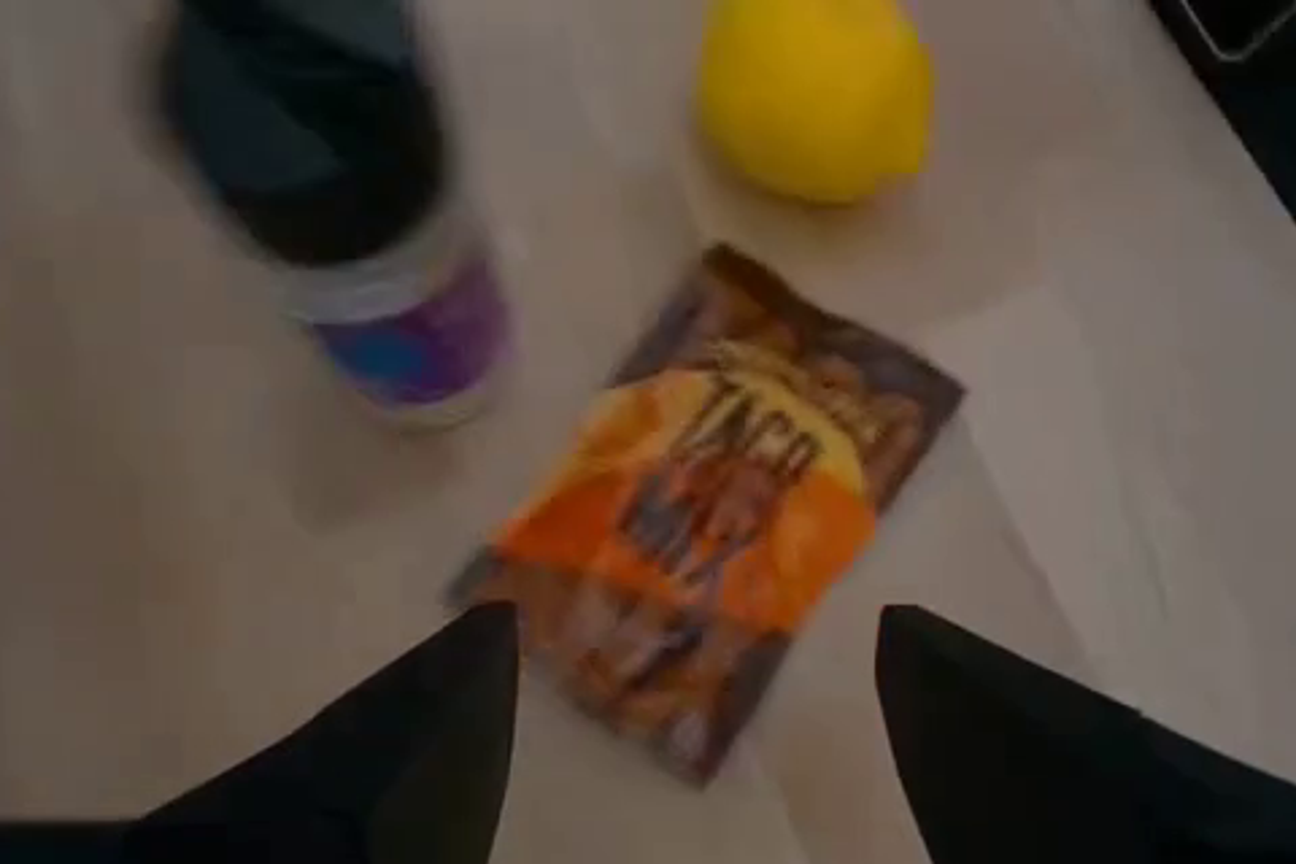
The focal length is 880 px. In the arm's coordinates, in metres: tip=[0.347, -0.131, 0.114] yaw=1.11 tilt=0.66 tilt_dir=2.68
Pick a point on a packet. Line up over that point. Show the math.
Packet: at (711, 500)
Where the gripper would land: (661, 714)
Error right in the picture ≈ 0.014 m
Error up in the picture ≈ 0.056 m
Picture right, in the arm's axes = (cos(yaw), sin(yaw)) = (cos(1.11), sin(1.11)) = (0.445, 0.896)
Picture up, in the arm's axes = (-sin(yaw), cos(yaw)) = (-0.896, 0.445)
Move = error right · picture right + error up · picture up = 0.014 · (0.445, 0.896) + 0.056 · (-0.896, 0.445) = (-0.044, 0.037) m
Goal = tip + move = (0.347, -0.131) + (-0.044, 0.037) = (0.303, -0.094) m
Length of the move = √((-0.044)² + 0.037²) = 0.057 m
Already lined up (within 0.02 m)? 0.057 ≥ 0.02, so no
